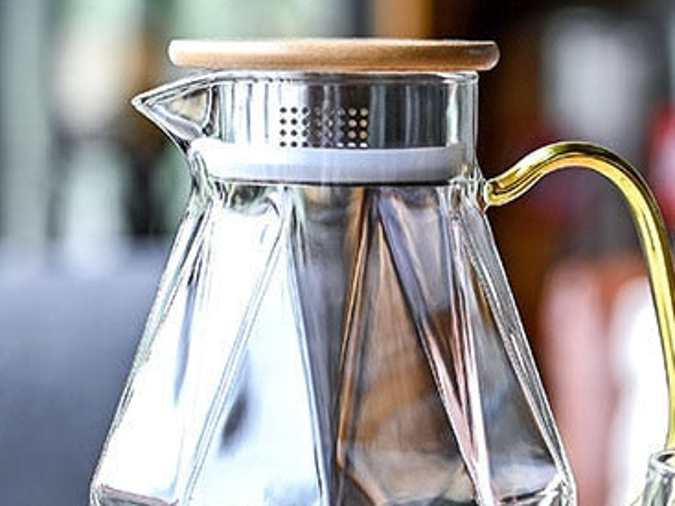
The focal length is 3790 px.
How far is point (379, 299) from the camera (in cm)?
113.8
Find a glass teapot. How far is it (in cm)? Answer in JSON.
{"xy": [341, 438], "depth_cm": 112.4}
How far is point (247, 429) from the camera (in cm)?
112.8
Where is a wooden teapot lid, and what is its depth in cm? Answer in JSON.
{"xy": [335, 56], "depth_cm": 110.0}
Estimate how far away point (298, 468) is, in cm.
112.4
